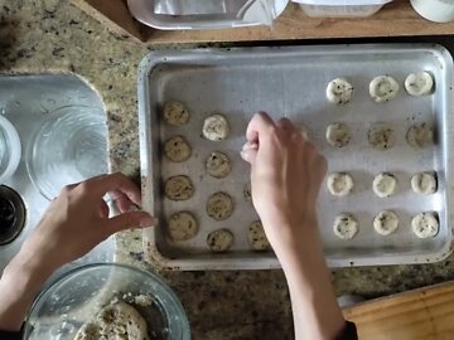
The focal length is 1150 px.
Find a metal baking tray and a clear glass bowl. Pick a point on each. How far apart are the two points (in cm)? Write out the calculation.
Metal baking tray: pixel (308, 110), depth ≈ 145.7 cm
Clear glass bowl: pixel (68, 149), depth ≈ 161.2 cm
Gap across the image ≈ 33.7 cm
Depth gap = 161.2 − 145.7 = 15.5 cm
Total distance = √(gap across the image² + depth gap²) = √(33.7² + 15.5²) = 37.1 cm
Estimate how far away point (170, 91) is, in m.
1.454
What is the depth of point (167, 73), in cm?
145.0
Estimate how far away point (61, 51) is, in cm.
146.6
